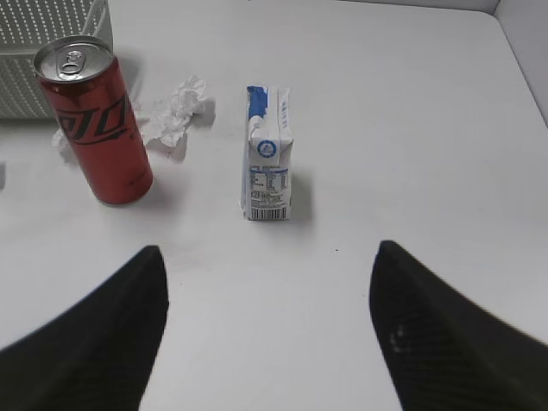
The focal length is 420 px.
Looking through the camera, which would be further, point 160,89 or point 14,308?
point 160,89

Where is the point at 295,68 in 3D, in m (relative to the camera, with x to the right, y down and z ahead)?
(0.027, -0.173, 0.528)

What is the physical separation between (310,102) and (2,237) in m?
0.335

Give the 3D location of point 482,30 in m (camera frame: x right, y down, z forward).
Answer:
(0.298, -0.251, 0.600)

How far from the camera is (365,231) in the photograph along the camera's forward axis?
0.384m

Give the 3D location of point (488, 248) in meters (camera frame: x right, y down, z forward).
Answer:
(0.190, 0.038, 0.377)

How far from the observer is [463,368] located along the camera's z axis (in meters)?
0.071

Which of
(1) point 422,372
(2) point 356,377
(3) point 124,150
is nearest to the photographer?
(1) point 422,372

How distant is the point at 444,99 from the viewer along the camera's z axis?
0.502 metres

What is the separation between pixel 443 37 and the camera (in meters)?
0.585

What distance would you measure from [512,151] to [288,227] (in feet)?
0.864

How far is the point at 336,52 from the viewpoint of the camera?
0.554 m

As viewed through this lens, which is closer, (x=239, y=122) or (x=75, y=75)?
(x=75, y=75)

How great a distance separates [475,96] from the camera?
0.509 m

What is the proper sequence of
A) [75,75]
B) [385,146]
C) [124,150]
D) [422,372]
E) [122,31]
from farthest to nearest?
[122,31] > [385,146] > [124,150] > [75,75] > [422,372]

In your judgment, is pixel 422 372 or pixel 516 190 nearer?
pixel 422 372

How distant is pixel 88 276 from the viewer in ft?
1.141

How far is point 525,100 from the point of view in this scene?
50.6cm

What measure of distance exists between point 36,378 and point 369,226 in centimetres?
34.7

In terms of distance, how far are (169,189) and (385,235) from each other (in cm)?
20.6

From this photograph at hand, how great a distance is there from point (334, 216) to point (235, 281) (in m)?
0.111

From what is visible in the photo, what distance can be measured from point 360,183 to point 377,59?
0.718 feet

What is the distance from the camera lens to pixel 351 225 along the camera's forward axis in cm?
38.8
